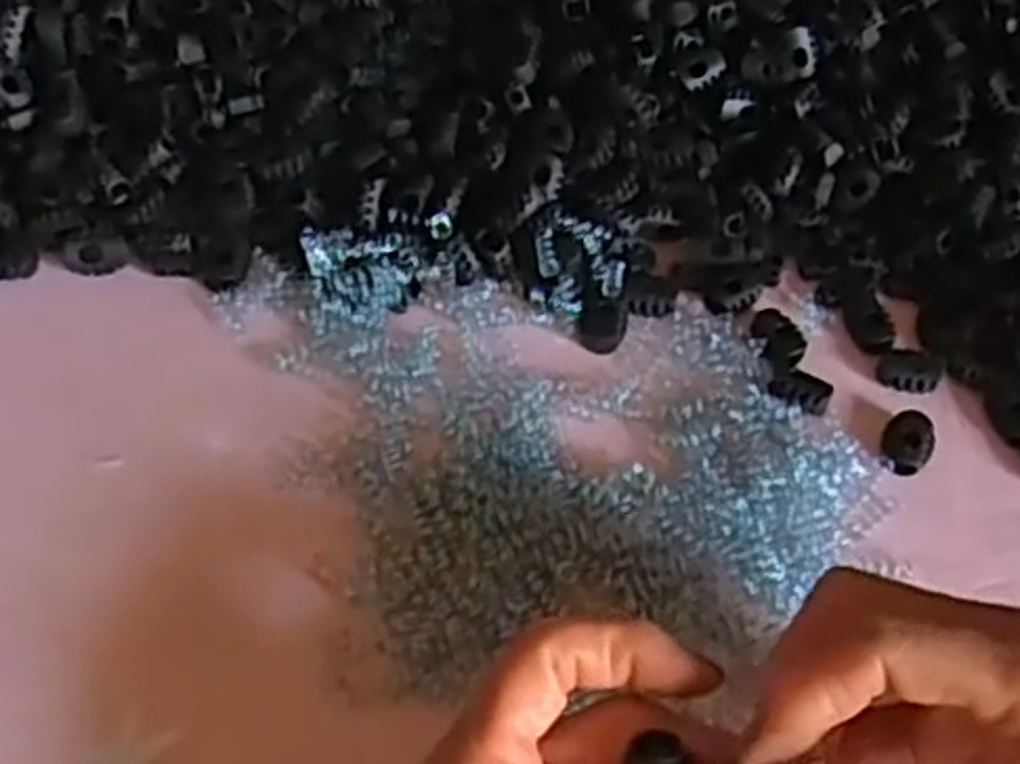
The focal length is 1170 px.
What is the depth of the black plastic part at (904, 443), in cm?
40.2
